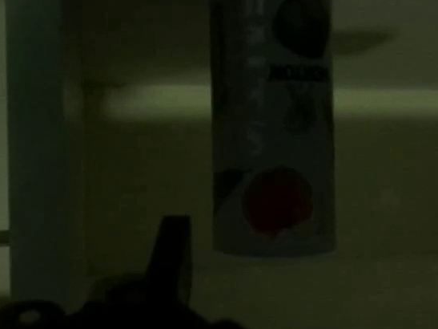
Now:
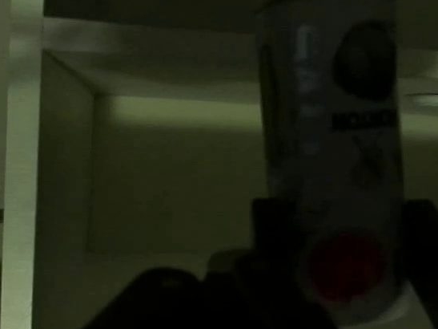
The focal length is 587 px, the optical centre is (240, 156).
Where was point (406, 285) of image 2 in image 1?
on the gripper
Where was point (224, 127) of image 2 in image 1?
hidden
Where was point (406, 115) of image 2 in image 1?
out of view
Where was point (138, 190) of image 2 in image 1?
[145, 197]
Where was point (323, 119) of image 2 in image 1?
moved
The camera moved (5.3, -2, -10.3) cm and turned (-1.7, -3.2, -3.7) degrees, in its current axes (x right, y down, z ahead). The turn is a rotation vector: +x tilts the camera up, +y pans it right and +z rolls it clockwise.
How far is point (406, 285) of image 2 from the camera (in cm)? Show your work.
Same point in image 1: it moves with the camera, so can't triangulate
Estimated depth ≈ 16.2 cm
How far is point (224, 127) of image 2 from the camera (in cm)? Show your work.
Same point in image 1: hidden, so can't triangulate
Estimated depth ≈ 64.7 cm
